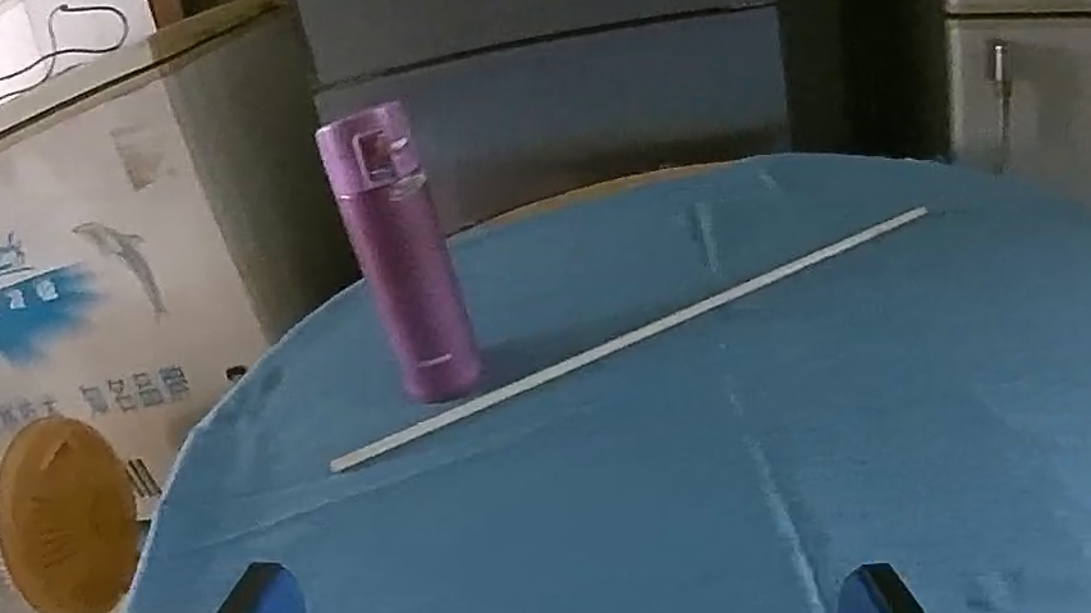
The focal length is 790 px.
Suppose something hits the purple flask on the side opposite the long thin white strip. Does the purple flask move right or left in the image?

Right

If a crop box centered on the long thin white strip were slid until it was centered on the purple flask, would it slide right or left?

Left

